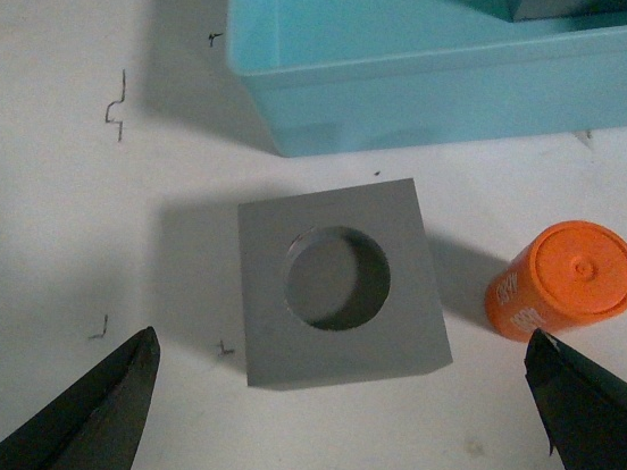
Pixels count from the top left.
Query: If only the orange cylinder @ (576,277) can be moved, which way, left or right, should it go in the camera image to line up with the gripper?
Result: Left.
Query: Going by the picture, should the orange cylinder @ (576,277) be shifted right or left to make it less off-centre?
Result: Left.
